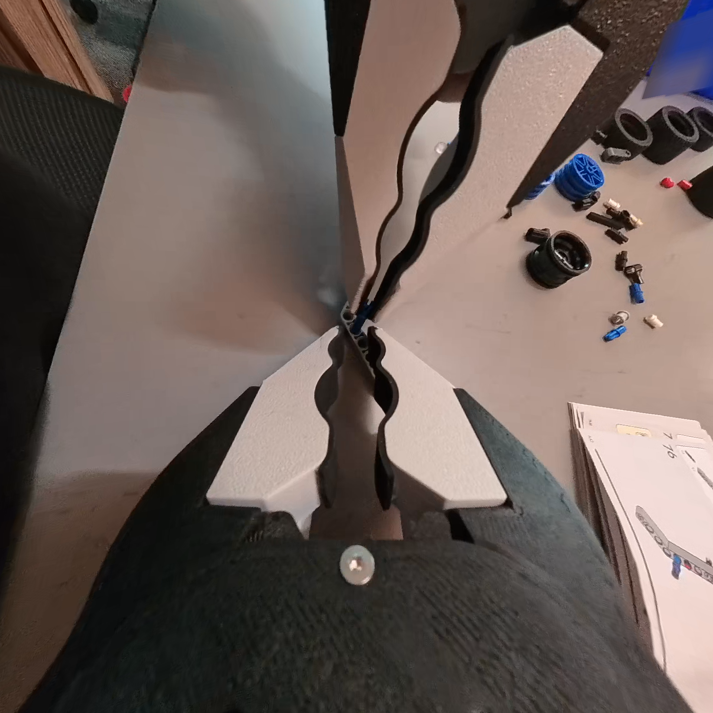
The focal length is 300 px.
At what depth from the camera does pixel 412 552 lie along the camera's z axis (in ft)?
0.168

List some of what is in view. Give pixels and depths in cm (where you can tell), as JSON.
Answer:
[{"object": "open instruction booklet", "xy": [636, 482], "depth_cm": 15.9}, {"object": "black tyre", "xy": [557, 262], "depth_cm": 18.3}, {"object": "chair", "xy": [38, 231], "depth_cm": 12.0}, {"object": "pin", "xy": [362, 312], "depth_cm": 13.4}, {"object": "grey holed beam", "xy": [360, 345]}, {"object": "blue wheel", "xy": [582, 177], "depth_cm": 21.8}]

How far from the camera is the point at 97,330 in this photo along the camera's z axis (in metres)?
0.129

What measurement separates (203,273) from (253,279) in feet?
0.077

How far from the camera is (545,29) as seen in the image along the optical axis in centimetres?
8.3

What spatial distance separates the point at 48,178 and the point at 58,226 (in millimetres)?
78

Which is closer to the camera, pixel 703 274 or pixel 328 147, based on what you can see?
pixel 328 147

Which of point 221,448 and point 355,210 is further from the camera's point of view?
point 355,210

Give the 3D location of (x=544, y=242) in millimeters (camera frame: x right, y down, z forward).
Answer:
(120, -73, 191)

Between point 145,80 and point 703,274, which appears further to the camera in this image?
point 703,274

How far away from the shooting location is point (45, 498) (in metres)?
0.110

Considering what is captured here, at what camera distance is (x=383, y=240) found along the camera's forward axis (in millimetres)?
179

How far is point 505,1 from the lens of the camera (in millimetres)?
87

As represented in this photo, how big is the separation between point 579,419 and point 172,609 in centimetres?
20.4

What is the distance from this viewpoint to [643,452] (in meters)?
0.173

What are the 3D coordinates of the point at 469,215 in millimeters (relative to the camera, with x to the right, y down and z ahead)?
(38, -48, 102)

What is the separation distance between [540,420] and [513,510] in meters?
0.132

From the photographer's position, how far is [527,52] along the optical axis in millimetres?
79
